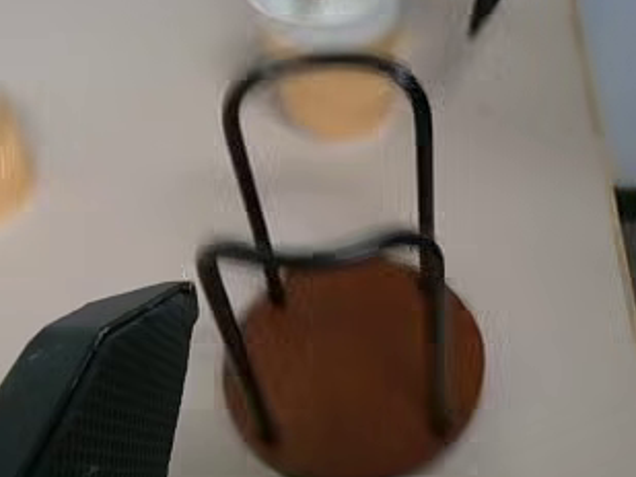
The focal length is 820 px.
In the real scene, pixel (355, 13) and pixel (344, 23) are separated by 15mm, point to point.
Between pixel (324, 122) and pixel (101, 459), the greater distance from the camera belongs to pixel (324, 122).
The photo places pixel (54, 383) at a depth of 72mm.
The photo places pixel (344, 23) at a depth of 371mm.
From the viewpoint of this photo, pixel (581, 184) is 371mm away.
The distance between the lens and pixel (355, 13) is 382mm.
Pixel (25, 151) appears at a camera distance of 402mm.
